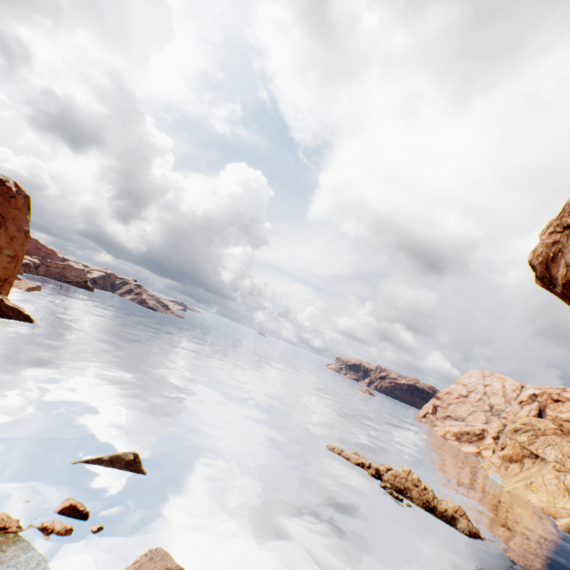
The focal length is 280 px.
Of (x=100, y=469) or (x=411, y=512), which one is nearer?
(x=100, y=469)

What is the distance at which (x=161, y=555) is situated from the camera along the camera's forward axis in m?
11.2

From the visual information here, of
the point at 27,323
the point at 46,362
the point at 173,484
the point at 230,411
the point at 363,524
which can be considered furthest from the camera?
the point at 27,323

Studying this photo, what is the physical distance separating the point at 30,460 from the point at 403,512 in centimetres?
3114

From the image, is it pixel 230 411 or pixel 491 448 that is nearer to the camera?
pixel 230 411

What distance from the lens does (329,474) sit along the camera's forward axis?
30.1 metres

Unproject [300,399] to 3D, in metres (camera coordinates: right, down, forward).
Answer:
(3.42, 25.12, 62.56)

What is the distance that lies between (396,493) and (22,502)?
3232 centimetres

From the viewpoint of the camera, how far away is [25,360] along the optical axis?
29.1 meters

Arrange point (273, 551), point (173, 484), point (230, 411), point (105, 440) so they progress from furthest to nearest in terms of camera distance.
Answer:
point (230, 411)
point (105, 440)
point (173, 484)
point (273, 551)

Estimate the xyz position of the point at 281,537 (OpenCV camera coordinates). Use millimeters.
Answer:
(-196, 15905, 17953)

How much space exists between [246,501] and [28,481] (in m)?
12.9

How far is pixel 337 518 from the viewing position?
22391 mm

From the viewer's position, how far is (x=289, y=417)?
45.3 metres

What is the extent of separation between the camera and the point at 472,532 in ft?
92.9

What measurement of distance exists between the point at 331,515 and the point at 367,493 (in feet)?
27.2

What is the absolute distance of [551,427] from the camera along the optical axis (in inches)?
2514

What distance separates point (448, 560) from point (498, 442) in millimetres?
62110

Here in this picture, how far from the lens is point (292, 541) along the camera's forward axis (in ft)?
58.9

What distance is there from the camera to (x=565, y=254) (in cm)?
1975

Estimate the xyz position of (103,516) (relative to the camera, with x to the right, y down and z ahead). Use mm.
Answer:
(-9256, 11803, 14555)

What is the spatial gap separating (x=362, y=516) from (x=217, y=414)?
18.5 metres

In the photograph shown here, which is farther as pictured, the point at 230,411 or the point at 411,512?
the point at 230,411
